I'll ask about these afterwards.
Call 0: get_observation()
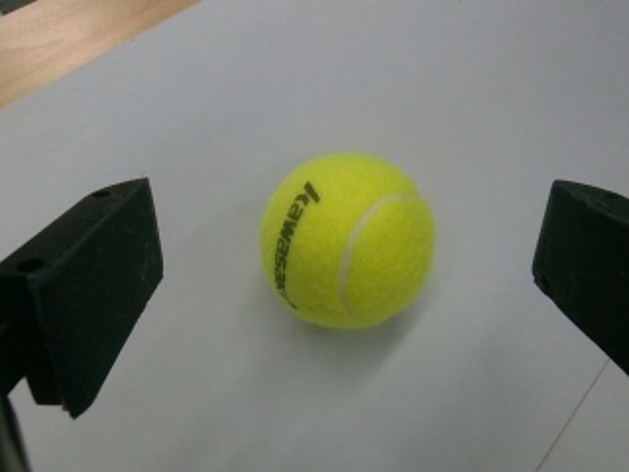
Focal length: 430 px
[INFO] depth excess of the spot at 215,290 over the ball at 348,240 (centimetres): 5.2
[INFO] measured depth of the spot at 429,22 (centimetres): 27.3
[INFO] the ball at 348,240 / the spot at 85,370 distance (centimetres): 8.3
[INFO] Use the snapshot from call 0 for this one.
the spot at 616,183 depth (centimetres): 22.3
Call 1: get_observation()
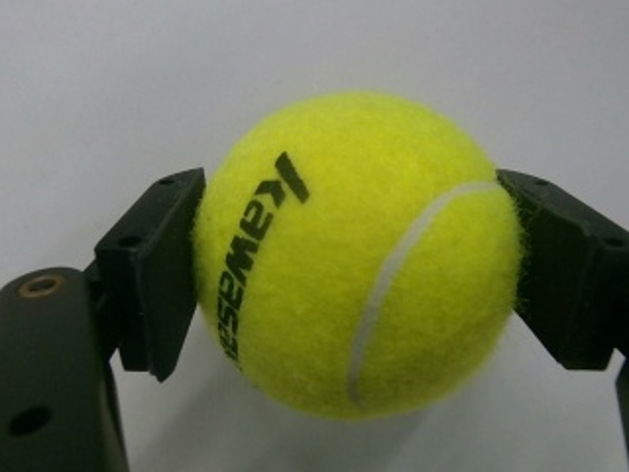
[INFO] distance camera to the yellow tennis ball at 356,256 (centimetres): 7.1
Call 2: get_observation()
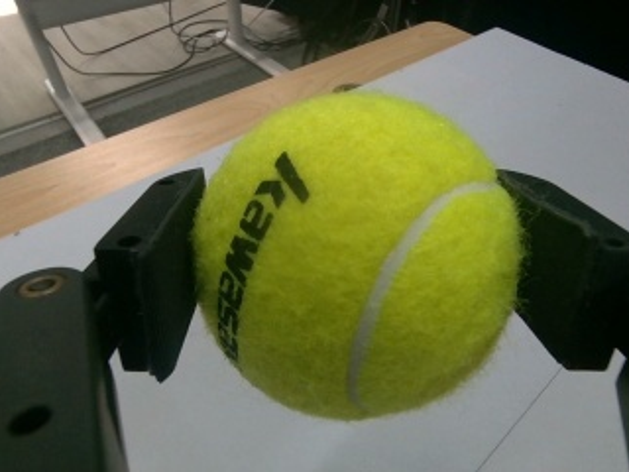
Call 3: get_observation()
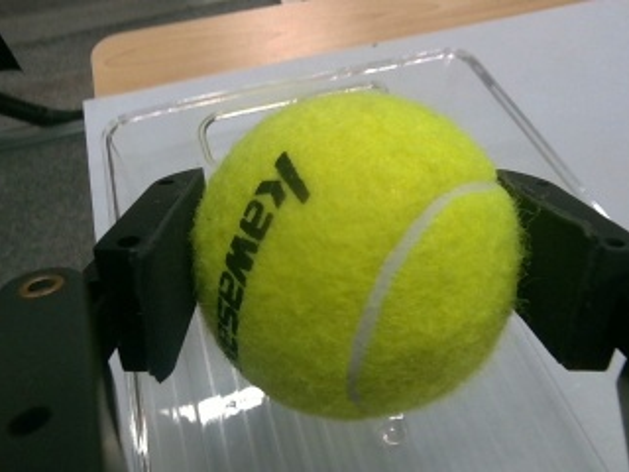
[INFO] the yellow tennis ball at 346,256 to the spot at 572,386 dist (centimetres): 16.5
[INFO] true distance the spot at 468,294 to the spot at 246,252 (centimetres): 4.1
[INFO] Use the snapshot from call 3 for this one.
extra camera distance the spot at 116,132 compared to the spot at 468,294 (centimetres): 9.0
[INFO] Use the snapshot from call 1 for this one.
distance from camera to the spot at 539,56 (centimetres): 17.7
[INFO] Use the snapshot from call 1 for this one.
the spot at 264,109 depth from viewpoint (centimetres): 15.7
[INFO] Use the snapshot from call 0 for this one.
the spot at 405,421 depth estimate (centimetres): 16.5
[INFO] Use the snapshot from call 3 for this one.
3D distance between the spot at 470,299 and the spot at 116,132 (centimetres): 14.8
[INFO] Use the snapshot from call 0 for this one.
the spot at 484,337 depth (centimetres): 18.2
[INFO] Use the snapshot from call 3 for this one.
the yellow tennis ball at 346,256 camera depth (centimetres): 7.1
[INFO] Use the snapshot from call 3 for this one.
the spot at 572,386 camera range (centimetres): 18.2
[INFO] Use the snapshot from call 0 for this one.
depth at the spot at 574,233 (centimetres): 8.2
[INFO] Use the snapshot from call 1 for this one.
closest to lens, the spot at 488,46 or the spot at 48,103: spot at 48,103
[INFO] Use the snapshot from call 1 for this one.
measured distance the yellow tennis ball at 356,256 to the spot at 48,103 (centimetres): 14.1
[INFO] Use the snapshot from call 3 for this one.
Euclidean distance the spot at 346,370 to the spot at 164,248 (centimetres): 4.1
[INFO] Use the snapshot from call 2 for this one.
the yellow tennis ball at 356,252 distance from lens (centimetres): 7.1
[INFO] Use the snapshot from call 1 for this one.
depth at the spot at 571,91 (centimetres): 17.2
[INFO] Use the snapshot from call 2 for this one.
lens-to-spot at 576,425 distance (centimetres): 22.0
